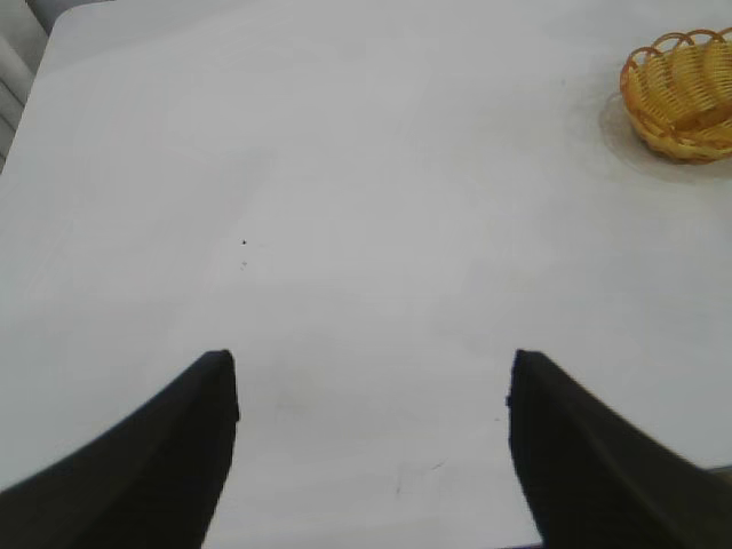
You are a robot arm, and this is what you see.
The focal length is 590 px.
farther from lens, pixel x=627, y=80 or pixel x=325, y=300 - pixel x=627, y=80
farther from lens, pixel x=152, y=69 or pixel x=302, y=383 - pixel x=152, y=69
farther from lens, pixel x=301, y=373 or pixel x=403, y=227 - pixel x=403, y=227
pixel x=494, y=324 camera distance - 416mm
